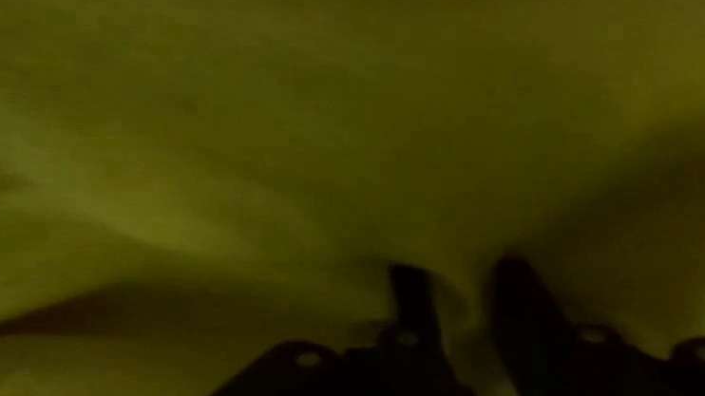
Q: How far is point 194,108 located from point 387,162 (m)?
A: 0.043 metres
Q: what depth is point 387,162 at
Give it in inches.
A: 5.9 inches
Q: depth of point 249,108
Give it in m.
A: 0.148 metres
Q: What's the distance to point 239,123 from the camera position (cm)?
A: 15.0 centimetres
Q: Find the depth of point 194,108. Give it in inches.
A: 5.9 inches
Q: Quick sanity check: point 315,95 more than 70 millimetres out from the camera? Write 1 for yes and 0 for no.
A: 1
